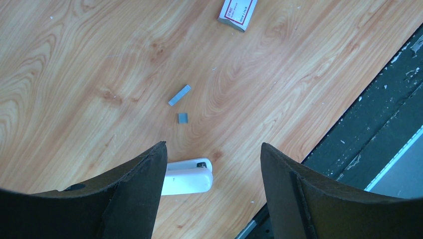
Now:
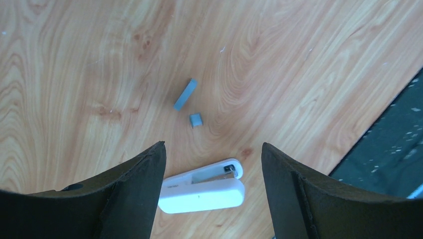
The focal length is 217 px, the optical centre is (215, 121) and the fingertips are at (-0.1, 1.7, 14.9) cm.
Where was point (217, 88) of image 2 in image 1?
[205, 96]
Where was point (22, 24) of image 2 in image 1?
[69, 15]
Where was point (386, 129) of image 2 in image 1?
[323, 154]
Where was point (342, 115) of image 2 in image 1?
[293, 136]
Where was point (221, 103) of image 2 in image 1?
[205, 108]
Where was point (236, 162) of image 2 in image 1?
[208, 161]
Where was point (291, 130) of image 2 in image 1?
[255, 141]
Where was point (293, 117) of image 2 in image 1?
[257, 131]
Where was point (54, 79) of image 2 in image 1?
[76, 60]
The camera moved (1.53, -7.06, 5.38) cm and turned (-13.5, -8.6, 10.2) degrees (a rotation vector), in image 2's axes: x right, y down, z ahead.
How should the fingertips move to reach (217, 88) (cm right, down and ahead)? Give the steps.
In image 1: (205, 96)
Lens distortion: small
With the camera's turn undone = (205, 96) rotated by (13.5, 8.6, -10.2) degrees = (229, 41)
Parallax in y = 41 - 88 = -47 px
Pixels from centre = 41 - 121 = -80 px
Depth = (focal length * move down - pixels from centre * move ahead) / parallax = (217 * (-7.06) - (-80) * 5.38) / (-47) = (-1532.02 - (-430.4)) / (-47) = -1101.62 / (-47) = 23.4 cm
Right of the camera = (x - centre x) * depth / focal length = (217 - 215) * 23.4 / 217 = 0.2 cm
Down from the camera = (y - centre y) * depth / focal length = (88 - 121) * 23.4 / 217 = -3.6 cm
Offset = (right, down, depth) - fingertips = (0.2, -3.6, 23.4) - (-0.1, 1.7, 14.9) = (0.3, -5.3, 8.5) cm
Is that point where the fingertips would close? no
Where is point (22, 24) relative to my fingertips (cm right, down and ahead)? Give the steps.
In image 1: (69, 15)
Lens distortion: small
With the camera's turn undone = (69, 15) rotated by (13.5, 8.6, -10.2) degrees = (76, -15)
Parallax in x = 76 - 22 = 54 px
Pixels from centre = 76 - 215 = -139 px
Depth = (focal length * move right - pixels from centre * move ahead) / parallax = (217 * 1.53 - (-139) * 5.38) / 54 = (332.01 - (-747.82)) / 54 = 1079.83 / 54 = 20.0 cm
Right of the camera ≈ -18.1 cm
Down from the camera ≈ -9.1 cm
Offset = (right, down, depth) - fingertips = (-18.1, -9.1, 20.0) - (-0.1, 1.7, 14.9) = (-18.0, -10.8, 5.1) cm
Is that point where the fingertips would close? no
